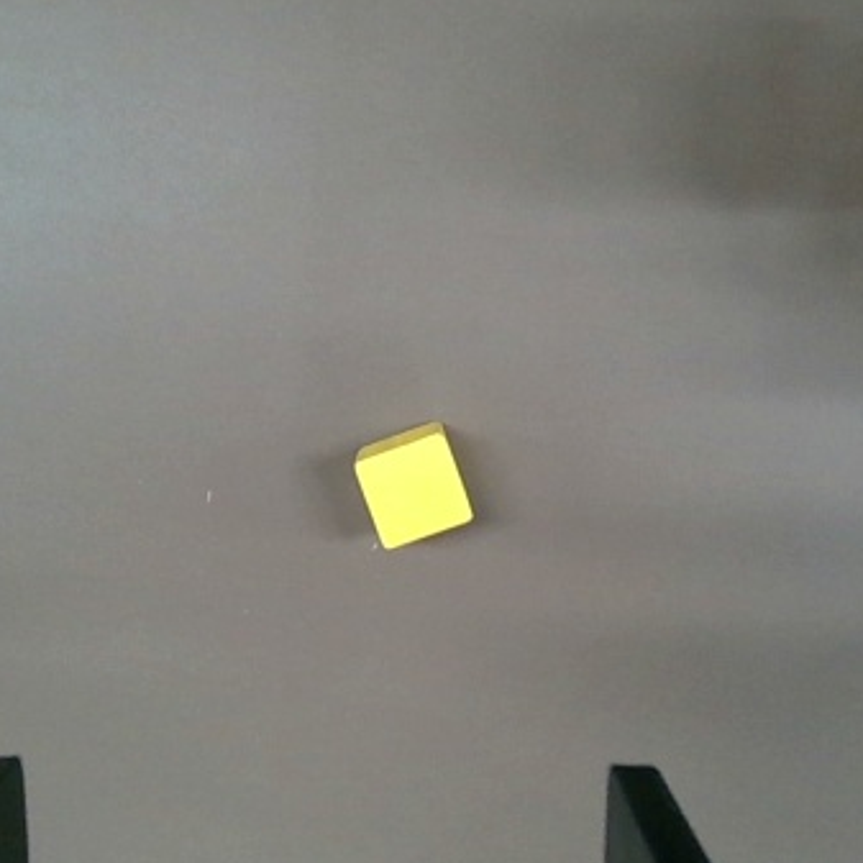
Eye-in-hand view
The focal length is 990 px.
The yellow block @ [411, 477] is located 34.8cm from the end effector's fingertips.
